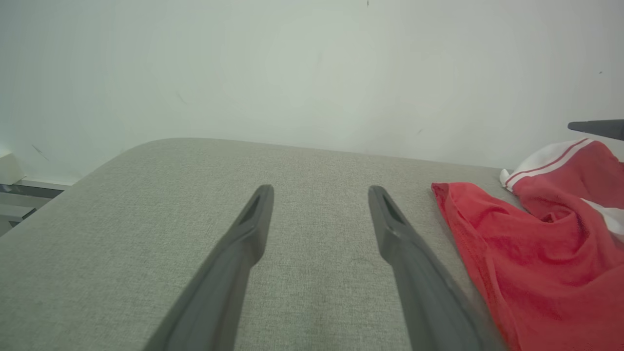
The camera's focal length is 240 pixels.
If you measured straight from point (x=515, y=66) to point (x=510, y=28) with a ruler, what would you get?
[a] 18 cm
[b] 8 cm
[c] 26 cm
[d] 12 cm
[b] 8 cm
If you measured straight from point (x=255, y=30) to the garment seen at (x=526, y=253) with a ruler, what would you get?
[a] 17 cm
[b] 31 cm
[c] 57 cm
[c] 57 cm
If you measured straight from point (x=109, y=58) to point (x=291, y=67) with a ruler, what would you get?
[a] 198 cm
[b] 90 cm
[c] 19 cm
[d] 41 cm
[d] 41 cm
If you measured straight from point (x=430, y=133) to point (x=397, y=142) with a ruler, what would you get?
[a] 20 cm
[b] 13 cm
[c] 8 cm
[c] 8 cm
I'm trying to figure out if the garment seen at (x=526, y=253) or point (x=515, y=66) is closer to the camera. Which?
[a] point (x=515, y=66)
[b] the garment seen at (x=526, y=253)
[b] the garment seen at (x=526, y=253)
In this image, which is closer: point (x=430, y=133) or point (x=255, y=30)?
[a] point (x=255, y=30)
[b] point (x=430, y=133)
[a] point (x=255, y=30)
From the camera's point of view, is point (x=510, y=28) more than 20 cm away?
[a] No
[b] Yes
[b] Yes
